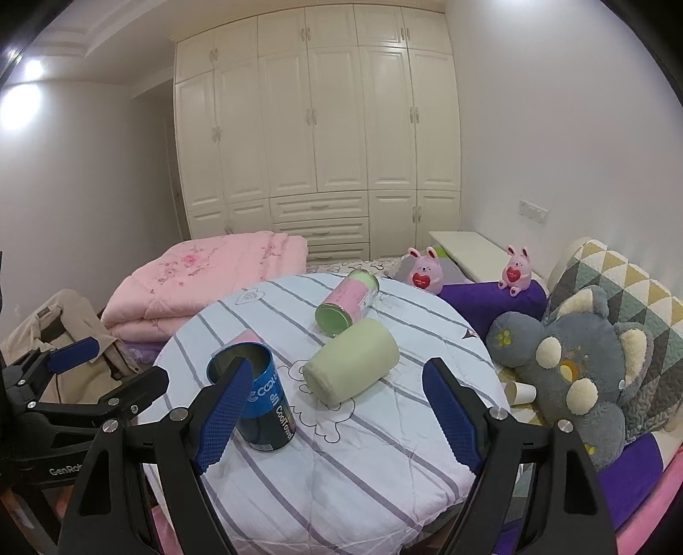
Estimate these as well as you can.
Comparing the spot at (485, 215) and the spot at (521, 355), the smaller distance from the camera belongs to the spot at (521, 355).
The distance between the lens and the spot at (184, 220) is 10.4 ft.
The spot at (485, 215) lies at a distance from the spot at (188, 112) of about 8.1 ft.
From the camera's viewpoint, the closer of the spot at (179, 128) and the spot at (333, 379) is the spot at (333, 379).
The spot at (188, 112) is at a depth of 5.1 ft.
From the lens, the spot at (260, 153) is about 5.8 ft away.
